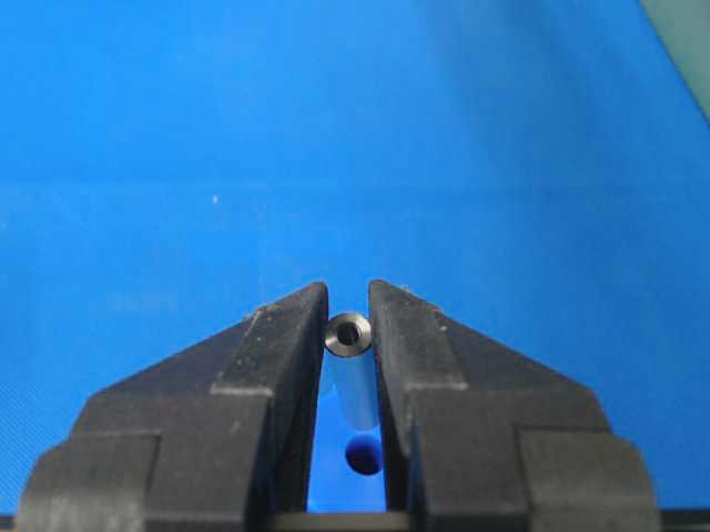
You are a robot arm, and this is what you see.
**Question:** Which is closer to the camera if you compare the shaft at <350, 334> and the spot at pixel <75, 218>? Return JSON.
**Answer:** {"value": "shaft at <350, 334>"}

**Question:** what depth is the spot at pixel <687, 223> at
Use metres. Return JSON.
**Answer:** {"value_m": 0.311}

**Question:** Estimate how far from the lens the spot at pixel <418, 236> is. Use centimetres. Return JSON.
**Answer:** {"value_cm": 29.8}

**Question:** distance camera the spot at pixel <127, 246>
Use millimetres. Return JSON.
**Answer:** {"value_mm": 289}

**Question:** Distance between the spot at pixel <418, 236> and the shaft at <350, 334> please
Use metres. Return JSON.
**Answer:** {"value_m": 0.146}

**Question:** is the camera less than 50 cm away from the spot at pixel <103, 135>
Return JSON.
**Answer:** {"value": true}

